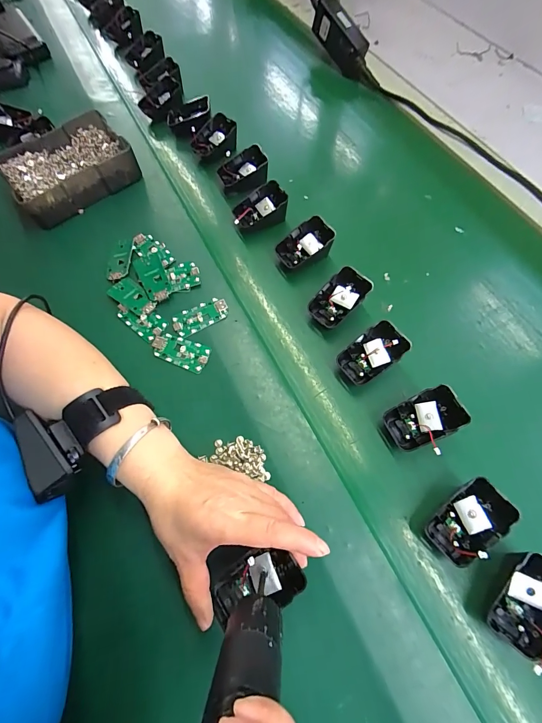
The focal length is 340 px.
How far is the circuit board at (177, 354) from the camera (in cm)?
37.8
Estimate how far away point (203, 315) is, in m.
0.392
